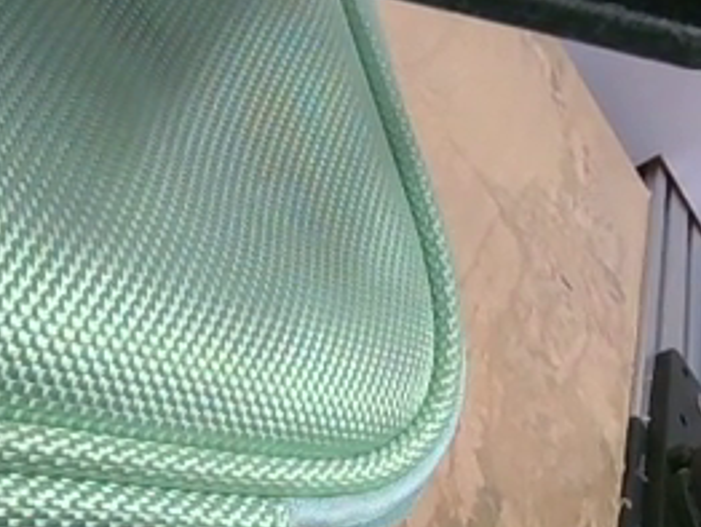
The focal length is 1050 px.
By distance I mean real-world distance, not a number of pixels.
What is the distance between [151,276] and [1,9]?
32 mm

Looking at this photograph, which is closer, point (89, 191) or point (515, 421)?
point (89, 191)

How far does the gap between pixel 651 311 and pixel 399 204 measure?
17.25 inches

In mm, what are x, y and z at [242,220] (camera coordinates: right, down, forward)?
(-13, -5, 131)

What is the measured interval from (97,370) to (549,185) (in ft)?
1.474

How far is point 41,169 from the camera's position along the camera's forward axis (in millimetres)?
107

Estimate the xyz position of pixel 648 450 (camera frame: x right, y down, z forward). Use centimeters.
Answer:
(13.7, 8.6, 47.6)

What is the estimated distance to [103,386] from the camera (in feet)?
0.332

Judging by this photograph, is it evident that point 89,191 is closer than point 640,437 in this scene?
Yes

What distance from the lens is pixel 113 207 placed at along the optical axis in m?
0.113

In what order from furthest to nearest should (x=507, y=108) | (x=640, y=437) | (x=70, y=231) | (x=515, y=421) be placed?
(x=507, y=108)
(x=640, y=437)
(x=515, y=421)
(x=70, y=231)

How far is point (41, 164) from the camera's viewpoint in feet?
0.353

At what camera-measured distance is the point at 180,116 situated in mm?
131

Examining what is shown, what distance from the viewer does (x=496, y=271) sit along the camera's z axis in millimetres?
434

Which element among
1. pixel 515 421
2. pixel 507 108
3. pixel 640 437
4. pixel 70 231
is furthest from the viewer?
pixel 507 108

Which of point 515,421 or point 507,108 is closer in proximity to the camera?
point 515,421

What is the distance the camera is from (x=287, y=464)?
0.392 ft

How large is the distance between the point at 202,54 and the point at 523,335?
305 millimetres

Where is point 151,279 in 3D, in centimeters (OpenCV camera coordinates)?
(-2.1, 0.2, 11.2)

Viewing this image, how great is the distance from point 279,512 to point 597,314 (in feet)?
1.359

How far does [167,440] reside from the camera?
0.107 m

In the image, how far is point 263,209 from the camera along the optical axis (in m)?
0.136

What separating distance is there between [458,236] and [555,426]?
0.085 m
